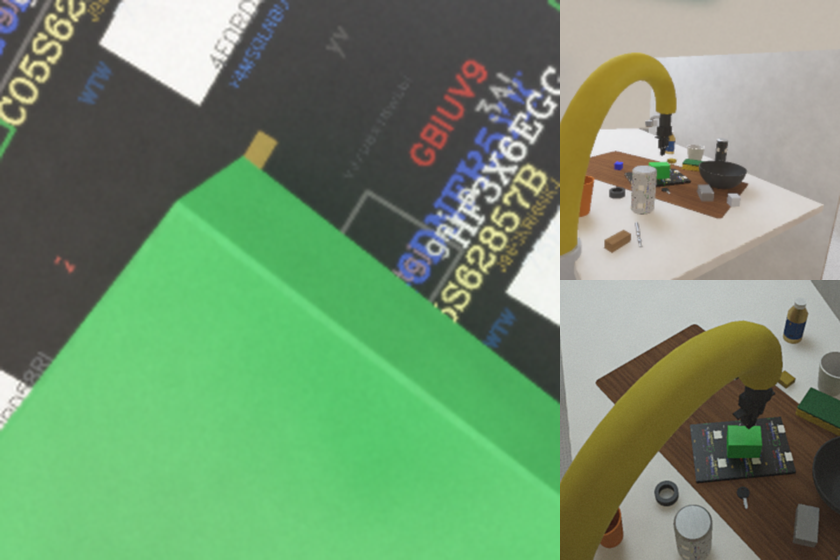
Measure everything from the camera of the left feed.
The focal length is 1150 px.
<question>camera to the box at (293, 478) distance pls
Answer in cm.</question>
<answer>about 13.7 cm</answer>
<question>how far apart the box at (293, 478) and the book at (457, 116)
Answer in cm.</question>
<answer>about 6.8 cm</answer>
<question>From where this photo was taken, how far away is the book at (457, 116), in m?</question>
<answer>about 0.176 m</answer>
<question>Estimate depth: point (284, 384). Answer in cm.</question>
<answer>about 13.4 cm</answer>
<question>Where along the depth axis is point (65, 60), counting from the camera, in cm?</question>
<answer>about 18.2 cm</answer>
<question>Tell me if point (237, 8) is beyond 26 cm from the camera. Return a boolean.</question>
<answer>false</answer>
